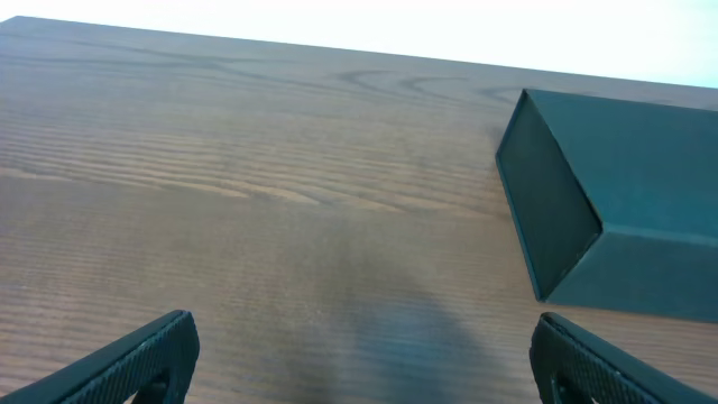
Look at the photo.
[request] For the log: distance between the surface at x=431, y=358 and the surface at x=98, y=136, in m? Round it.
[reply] 0.38 metres
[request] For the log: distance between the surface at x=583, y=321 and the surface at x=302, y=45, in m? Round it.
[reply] 0.52 metres
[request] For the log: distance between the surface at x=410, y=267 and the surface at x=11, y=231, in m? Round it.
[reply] 0.31 metres
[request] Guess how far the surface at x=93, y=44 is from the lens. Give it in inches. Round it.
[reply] 20 inches
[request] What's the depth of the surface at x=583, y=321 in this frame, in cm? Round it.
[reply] 26 centimetres
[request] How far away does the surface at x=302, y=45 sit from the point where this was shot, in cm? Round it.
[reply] 57 centimetres
